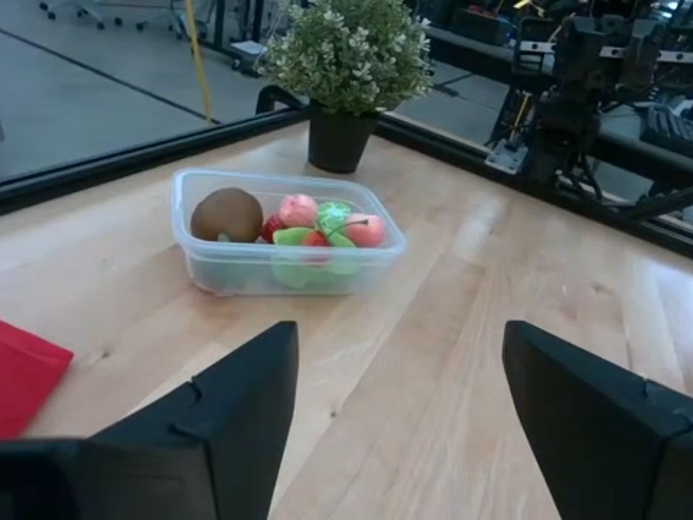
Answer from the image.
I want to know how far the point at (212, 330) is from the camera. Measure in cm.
31.4 centimeters
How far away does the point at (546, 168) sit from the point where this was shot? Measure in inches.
27.0 inches
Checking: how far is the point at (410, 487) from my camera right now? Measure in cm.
24.8 centimeters
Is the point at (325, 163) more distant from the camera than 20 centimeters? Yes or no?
yes
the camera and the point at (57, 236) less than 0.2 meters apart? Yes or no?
no
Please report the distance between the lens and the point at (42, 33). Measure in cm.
316.9 centimeters
